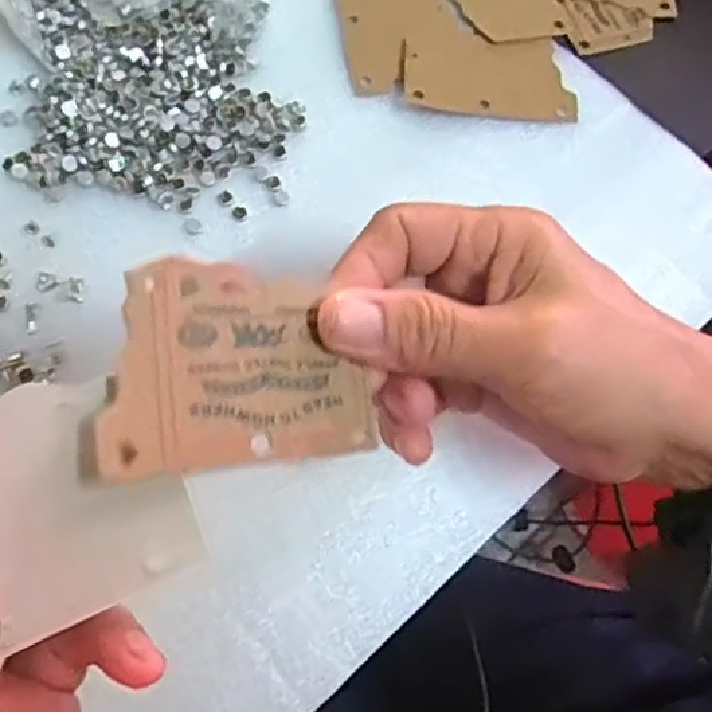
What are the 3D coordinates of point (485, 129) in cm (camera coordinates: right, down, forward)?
(5.9, -10.2, 35.1)

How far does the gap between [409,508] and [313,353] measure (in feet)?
0.306

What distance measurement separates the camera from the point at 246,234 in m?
0.326

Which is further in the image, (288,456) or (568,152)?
(568,152)

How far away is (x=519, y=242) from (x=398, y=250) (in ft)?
0.121

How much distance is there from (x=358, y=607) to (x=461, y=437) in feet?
0.235

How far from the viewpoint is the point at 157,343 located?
0.199m

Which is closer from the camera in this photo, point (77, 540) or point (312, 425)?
point (77, 540)

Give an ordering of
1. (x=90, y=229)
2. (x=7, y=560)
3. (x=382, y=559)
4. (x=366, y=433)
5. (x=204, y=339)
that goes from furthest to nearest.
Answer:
(x=90, y=229), (x=382, y=559), (x=366, y=433), (x=204, y=339), (x=7, y=560)

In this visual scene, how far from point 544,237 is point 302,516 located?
5.16 inches

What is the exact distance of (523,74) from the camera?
1.181 ft

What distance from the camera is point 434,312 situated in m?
0.223

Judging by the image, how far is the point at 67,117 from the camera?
332 mm

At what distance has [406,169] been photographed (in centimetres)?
34.2

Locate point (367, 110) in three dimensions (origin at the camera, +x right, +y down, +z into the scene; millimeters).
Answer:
(5, -110, 349)

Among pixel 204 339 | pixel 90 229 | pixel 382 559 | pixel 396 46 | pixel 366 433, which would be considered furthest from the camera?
pixel 396 46

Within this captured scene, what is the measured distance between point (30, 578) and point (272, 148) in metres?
0.213

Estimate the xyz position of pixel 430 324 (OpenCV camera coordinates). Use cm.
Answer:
(2.1, -0.9, 22.2)

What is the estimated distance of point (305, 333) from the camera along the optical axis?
0.730 feet

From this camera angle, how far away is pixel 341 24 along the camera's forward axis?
36.9 centimetres

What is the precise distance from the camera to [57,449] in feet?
0.626

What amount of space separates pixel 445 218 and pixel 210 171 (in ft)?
0.445
